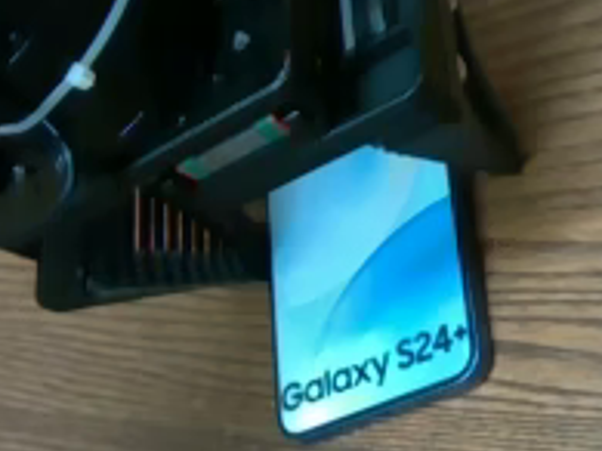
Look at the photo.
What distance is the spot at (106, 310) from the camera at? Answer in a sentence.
The camera is 40.6 centimeters from the spot at (106, 310).
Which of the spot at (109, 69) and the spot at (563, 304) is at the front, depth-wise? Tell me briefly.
Looks like the spot at (109, 69).
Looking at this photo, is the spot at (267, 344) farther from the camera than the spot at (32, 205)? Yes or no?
yes
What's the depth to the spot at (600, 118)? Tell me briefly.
Depth: 28.1 centimeters.
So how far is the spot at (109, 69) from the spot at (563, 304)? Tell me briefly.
Straight line: 12.9 centimeters.
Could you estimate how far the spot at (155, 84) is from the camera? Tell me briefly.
About 23.3 centimeters.
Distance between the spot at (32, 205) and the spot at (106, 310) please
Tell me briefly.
About 14.7 centimeters, straight-line.
